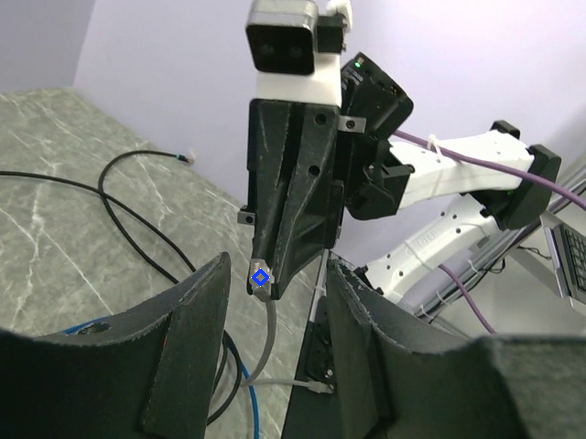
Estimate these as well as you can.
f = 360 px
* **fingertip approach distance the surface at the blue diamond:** 0.4 inches
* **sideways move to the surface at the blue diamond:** Left by 0.4 inches
